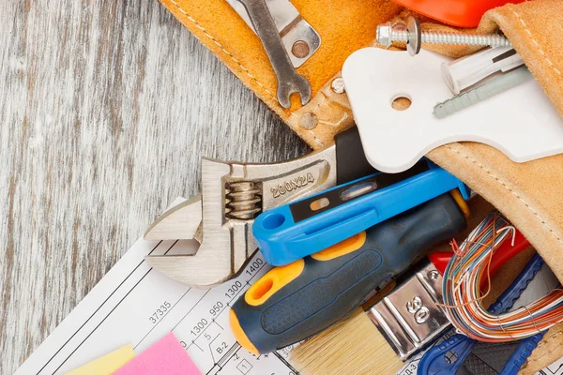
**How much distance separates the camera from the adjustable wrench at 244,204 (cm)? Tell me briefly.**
Around 42.0 cm.

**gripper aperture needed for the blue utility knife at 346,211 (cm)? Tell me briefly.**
Just about 2.1 cm.

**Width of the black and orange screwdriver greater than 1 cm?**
Yes.

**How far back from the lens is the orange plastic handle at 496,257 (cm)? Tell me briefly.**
41.9 cm from the camera.

